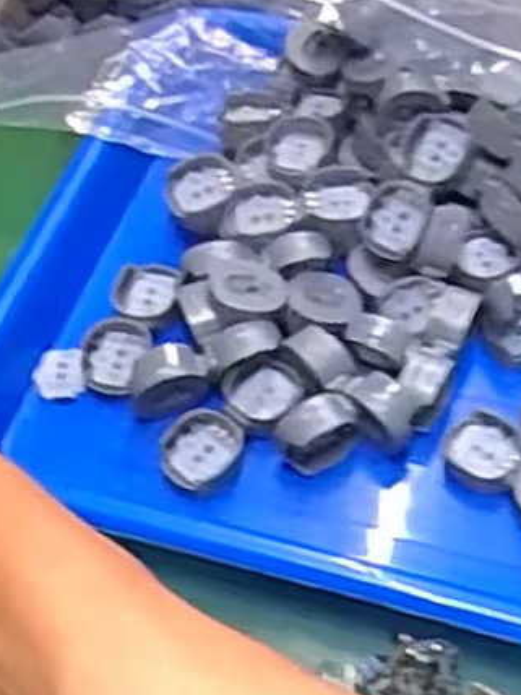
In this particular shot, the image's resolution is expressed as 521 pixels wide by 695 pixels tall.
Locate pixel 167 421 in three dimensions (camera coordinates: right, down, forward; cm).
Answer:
(-3.3, 2.7, 40.9)

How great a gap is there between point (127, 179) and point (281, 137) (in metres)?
0.07

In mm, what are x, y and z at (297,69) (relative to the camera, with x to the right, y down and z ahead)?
(16, -117, 472)

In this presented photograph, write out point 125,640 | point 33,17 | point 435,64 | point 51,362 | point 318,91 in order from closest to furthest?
point 125,640, point 435,64, point 51,362, point 318,91, point 33,17

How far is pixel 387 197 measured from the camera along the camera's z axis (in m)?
0.42

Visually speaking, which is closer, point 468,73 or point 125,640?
point 125,640

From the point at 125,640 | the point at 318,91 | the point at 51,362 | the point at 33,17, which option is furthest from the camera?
the point at 33,17

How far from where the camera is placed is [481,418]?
0.39m

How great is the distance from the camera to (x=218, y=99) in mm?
487

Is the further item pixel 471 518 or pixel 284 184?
pixel 284 184

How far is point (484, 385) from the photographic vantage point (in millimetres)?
417

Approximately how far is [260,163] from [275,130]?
1.5cm

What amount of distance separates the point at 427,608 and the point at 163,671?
147mm

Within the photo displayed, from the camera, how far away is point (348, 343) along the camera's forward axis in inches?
15.84

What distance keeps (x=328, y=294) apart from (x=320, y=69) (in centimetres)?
10.4

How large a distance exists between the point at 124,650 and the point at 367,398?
0.581 ft

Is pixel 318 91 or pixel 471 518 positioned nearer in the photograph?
pixel 471 518

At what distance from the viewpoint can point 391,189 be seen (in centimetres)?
42.1

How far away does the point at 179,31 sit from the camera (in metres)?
0.50

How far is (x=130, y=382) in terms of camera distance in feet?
1.34

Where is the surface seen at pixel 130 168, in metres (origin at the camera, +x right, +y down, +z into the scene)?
(-0.053, -0.074, 0.468)

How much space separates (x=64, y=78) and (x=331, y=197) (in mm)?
143

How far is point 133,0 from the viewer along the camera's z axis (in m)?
0.52
